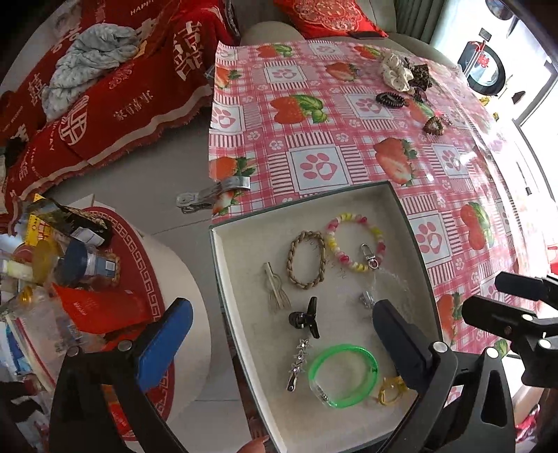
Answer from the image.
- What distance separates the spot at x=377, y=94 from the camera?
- From where the picture was taken, the spot at x=377, y=94 is about 313 mm away.
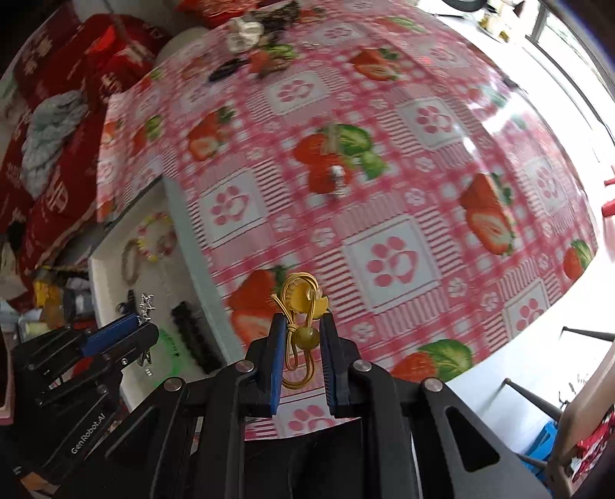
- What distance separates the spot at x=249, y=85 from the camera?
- From where the picture was taken, the spot at x=249, y=85 is about 267 mm away.
